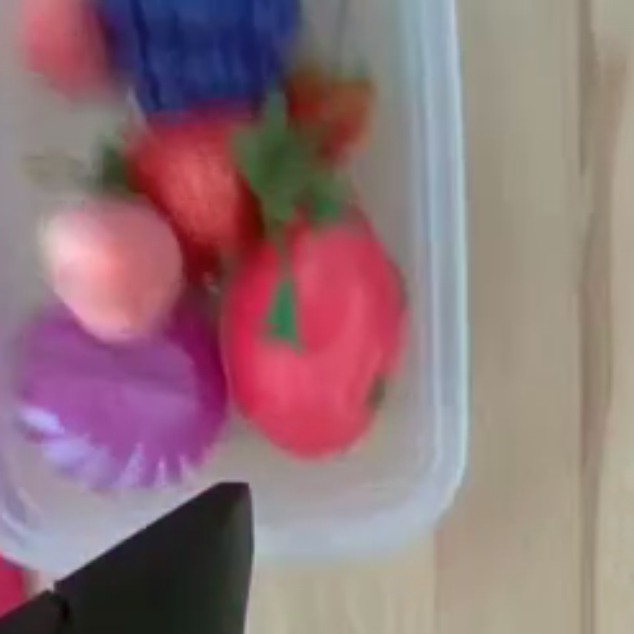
Considering true physical size, which is larger: the pale pink ball at pixel column 111, row 255 or the larger red fruit at pixel column 311, row 324?
Answer:
the larger red fruit
Horizontal direction for moving the pale pink ball at pixel column 111, row 255 to the larger red fruit at pixel column 311, row 324? (left/right)
Answer:
right
